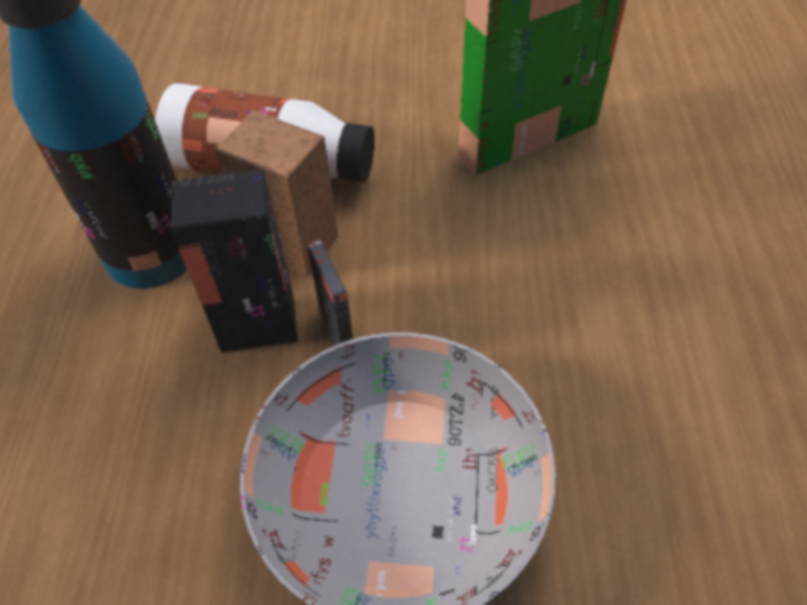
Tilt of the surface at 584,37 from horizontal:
90 deg
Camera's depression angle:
54 deg
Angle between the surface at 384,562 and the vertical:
90 deg
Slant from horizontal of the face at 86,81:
69 deg
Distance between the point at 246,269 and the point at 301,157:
5.8 cm
